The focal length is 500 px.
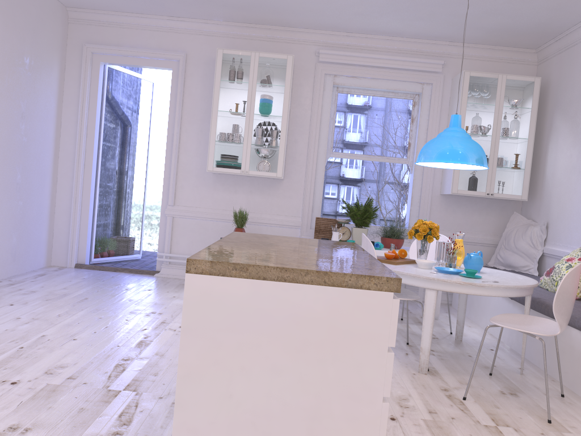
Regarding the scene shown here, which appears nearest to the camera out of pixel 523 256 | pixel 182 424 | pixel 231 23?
pixel 182 424

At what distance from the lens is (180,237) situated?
19.1 ft

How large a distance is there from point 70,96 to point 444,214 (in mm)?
4492

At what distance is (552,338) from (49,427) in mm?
3118

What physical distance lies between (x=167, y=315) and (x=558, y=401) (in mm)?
2831

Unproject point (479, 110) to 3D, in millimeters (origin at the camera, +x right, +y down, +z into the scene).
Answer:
(1996, -1132, 5324)

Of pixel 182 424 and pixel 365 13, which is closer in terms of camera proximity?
pixel 182 424

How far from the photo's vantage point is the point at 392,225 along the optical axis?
5.20 meters

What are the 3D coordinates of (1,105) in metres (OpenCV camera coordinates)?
(-2.64, -1.02, 4.60)

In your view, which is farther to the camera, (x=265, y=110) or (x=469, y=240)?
(x=469, y=240)

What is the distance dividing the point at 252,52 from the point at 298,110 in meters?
0.83

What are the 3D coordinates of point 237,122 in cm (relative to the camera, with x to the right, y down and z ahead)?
(-56, -101, 535)

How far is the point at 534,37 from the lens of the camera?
5.23 meters

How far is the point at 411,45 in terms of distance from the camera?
5.67 metres

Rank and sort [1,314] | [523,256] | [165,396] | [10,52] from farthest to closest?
[523,256] → [10,52] → [1,314] → [165,396]

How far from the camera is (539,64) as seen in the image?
564 cm

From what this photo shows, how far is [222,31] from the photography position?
569cm

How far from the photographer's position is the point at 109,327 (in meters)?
3.61

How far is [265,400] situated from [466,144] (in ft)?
9.40

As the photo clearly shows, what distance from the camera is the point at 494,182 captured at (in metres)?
5.35

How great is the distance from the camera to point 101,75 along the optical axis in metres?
5.84

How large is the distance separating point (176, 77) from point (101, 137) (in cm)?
117

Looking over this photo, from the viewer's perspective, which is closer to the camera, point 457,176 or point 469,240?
point 457,176
